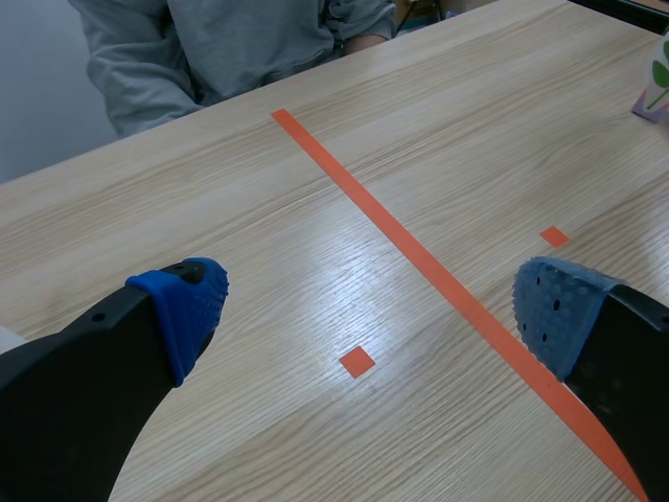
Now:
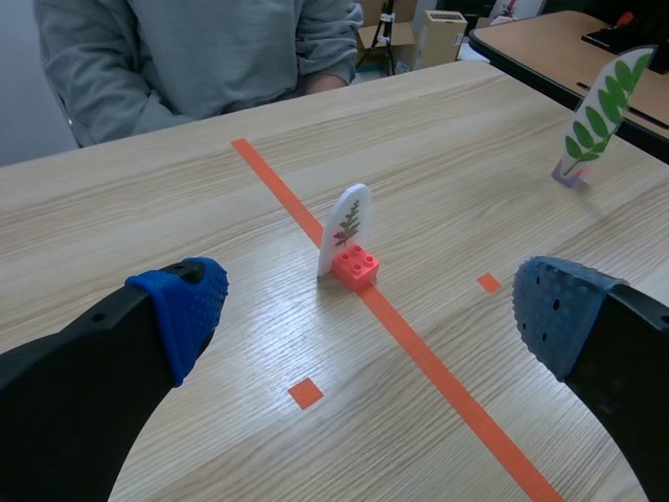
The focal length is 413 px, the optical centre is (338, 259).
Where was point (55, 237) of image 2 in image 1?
[113, 223]
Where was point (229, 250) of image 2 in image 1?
[274, 222]
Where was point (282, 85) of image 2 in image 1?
[318, 47]
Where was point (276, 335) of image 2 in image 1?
[325, 304]
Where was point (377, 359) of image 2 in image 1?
[431, 324]
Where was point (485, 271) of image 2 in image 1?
[549, 224]
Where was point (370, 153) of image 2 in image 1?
[416, 108]
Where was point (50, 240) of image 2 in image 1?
[109, 225]
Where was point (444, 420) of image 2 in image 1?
[507, 386]
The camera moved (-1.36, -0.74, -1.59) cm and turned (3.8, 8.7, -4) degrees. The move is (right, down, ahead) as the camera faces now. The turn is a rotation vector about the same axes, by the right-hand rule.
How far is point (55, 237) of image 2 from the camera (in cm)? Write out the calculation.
Match in image 1: (113, 223)
Lens distortion: small
Without the rotation = (113, 223) rotated by (-3.8, -8.7, 4) degrees = (28, 229)
Disparity in x = 28 - 55 = -27 px
Pixels from centre = 28 - 338 = -310 px
Depth = (focal length * move right - pixels from centre * move ahead) / disparity = (413 * (-1.36) - (-310) * (-1.59)) / (-27) = (-561.68 - 492.9) / (-27) = -1054.58 / (-27) = 39.1 cm
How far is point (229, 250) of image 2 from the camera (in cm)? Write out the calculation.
Match in image 1: (274, 222)
Lens distortion: small
Without the rotation = (274, 222) rotated by (-3.8, -8.7, 4) degrees = (210, 242)
Disparity in x = 210 - 229 = -19 px
Pixels from centre = 210 - 338 = -128 px
Depth = (focal length * move right - pixels from centre * move ahead) / disparity = (413 * (-1.36) - (-128) * (-1.59)) / (-19) = (-561.68 - 203.52) / (-19) = -765.2 / (-19) = 40.3 cm
